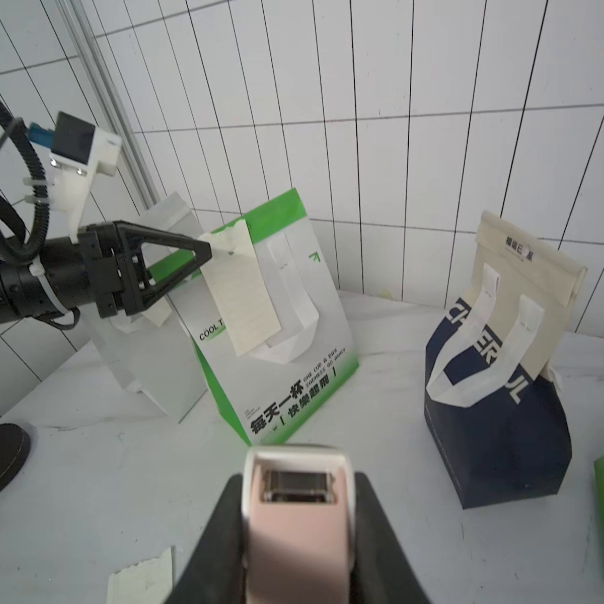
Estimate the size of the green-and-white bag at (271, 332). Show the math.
Actual span ≈ 26.3 cm
Edge pixels: (225, 226), (308, 416)
Apparent span = sqrt((308 - 225)^2 + (416 - 226)^2) = 207 px
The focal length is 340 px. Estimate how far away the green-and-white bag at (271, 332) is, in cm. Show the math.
Distance = focal length * actual span / apparent span = 340 * 26.3 / 207 = 43.2 cm
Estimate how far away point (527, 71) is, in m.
0.386
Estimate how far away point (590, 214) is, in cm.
43.6
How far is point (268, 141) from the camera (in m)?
0.600
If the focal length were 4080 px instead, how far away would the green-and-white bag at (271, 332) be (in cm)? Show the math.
Distance = focal length * actual span / apparent span = 4080 * 26.3 / 207 = 518.4 cm
